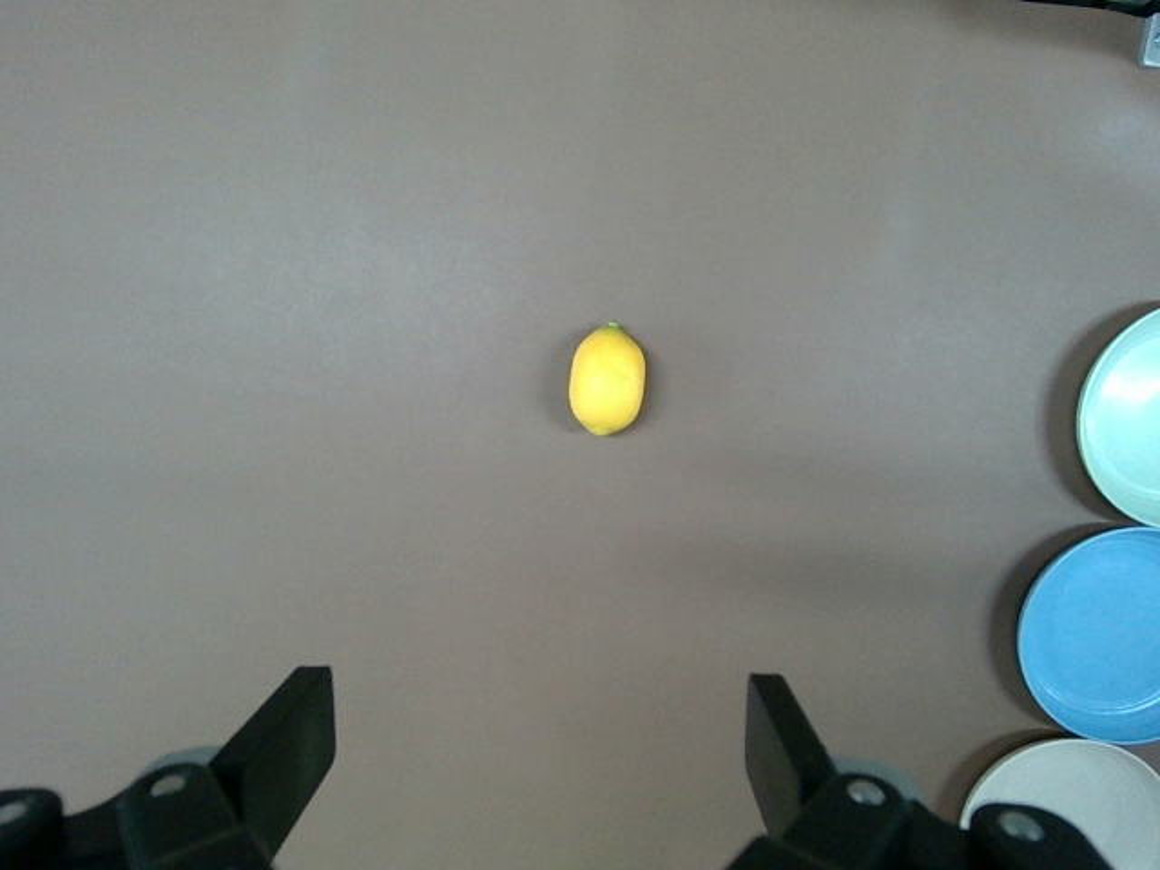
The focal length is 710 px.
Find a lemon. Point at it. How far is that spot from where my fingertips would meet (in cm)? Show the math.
Where the fingertips would meet: pixel (541, 708), depth ~ 16.4 cm
Lemon: pixel (606, 388), depth ~ 55.9 cm
Ahead = object depth - fingertip depth = 55.9 - 16.4 = 39.5 cm
Right of the fingertips ~ 2.7 cm
Down from the fingertips ~ -10.5 cm
Straight-line distance = sqrt(ahead**2 + right**2 + down**2) = sqrt(39.5**2 + 2.7**2 + (-10.5)**2) = 41.0 cm
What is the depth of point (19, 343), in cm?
61.5
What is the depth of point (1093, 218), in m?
0.597
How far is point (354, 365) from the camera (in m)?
0.615
